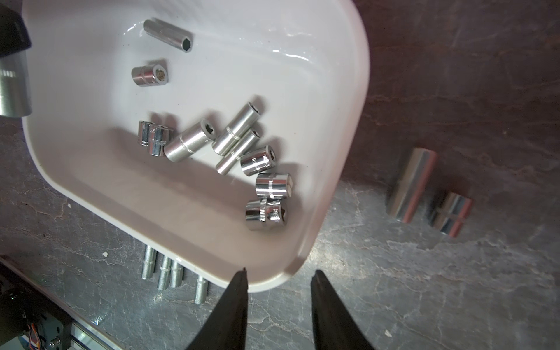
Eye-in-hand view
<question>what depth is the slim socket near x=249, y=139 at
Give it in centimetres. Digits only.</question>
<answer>16.4</answer>
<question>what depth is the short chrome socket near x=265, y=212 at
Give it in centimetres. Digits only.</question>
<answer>16.0</answer>
